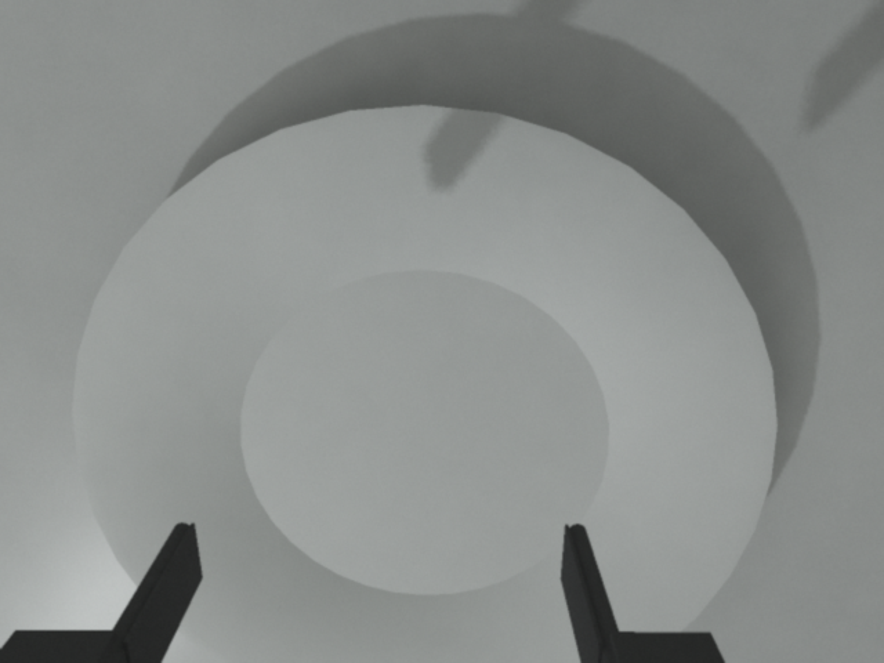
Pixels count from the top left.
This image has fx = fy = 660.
Operator: To line the hand up with pixel 633,375, how far left or right, and how far up or down? Use cm. A rough figure will do. Don't use digits.
Robot: right: six centimetres / up: one centimetre
Operator: To line the hand up with pixel 761,572, how far left or right, and how far up or down? Use cm. A rough figure will do. Don't use digits.
Robot: right: ten centimetres / down: six centimetres
Operator: How far away along the pointing direction is the plate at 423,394 from the gripper fingertips? Use cm. A rough figure will do. Don't use digits.
Robot: six centimetres
